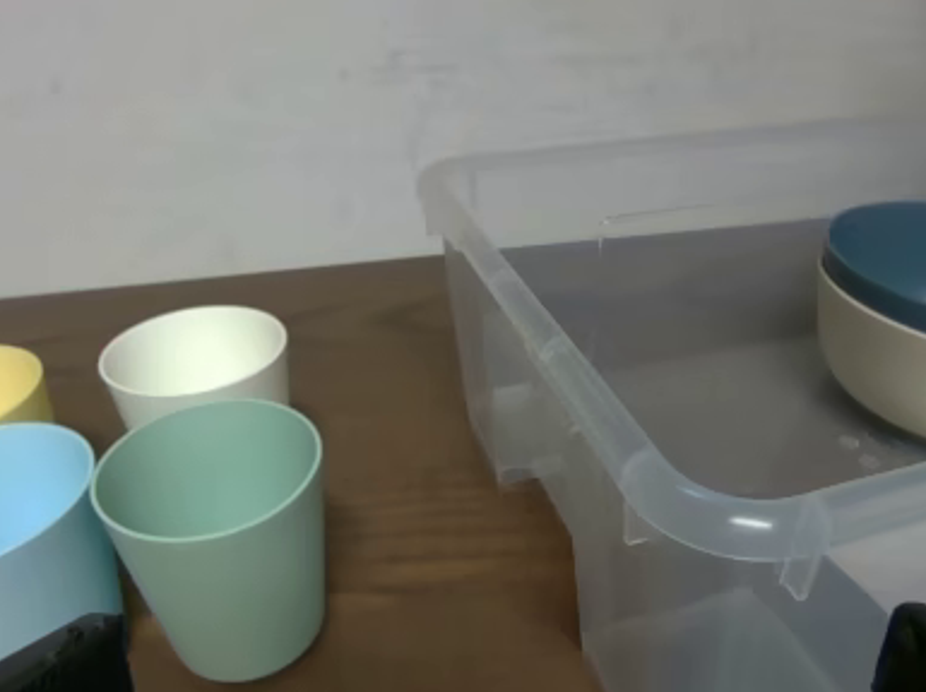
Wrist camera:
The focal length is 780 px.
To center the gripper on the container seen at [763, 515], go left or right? Right
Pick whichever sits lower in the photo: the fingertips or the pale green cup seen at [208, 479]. The fingertips
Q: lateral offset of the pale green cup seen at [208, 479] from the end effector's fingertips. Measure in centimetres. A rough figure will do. 11 centimetres left
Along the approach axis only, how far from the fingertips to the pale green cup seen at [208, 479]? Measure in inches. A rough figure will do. 7 inches
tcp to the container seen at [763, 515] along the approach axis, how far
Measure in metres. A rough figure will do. 0.06 metres
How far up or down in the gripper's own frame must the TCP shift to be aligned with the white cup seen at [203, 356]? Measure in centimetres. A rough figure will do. 8 centimetres down
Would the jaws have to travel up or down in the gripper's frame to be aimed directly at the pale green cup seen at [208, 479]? Down
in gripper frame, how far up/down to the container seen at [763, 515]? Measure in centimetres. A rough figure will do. 3 centimetres down
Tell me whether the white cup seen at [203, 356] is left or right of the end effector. Left
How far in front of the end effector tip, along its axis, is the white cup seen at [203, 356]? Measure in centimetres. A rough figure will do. 26 centimetres
